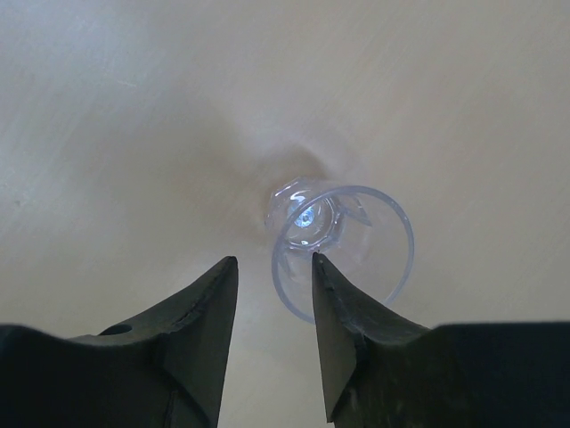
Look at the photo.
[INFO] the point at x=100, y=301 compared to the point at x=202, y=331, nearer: The point at x=202, y=331
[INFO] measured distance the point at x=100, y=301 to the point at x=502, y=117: 274 millimeters
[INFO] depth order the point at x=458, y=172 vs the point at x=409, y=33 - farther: The point at x=458, y=172
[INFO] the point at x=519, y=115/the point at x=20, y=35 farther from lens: The point at x=519, y=115
